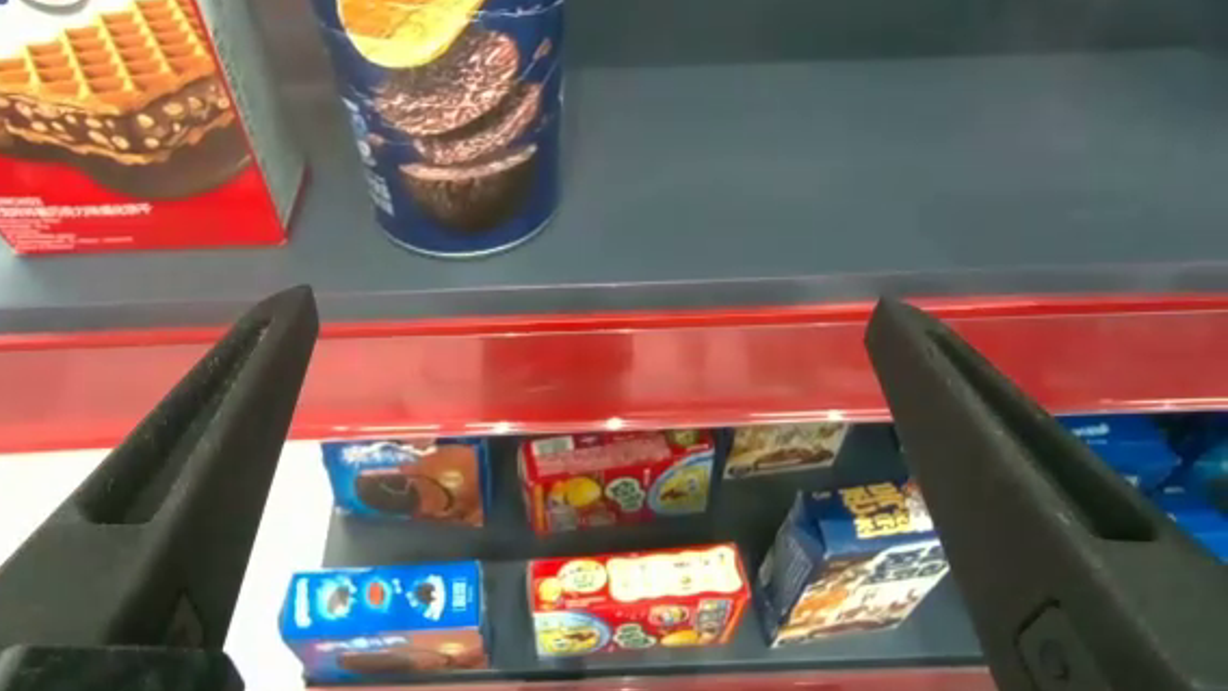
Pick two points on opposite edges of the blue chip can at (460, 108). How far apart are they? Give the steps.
True size ≈ 6.3 cm
Endpoints: (345, 108), (559, 108)
Size in pixels = 559 − 345 = 214 px
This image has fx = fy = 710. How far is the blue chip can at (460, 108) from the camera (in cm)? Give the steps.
Distance from the camera = focal length × true size / size in pixels = 710 × 6.3 / 214 = 20.9 cm
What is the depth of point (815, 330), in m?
0.220
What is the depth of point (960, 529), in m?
0.097
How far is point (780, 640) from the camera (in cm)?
51.1
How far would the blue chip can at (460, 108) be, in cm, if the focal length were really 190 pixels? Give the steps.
Distance from the camera = focal length × true size / size in pixels = 190 × 6.3 / 214 = 5.6 cm
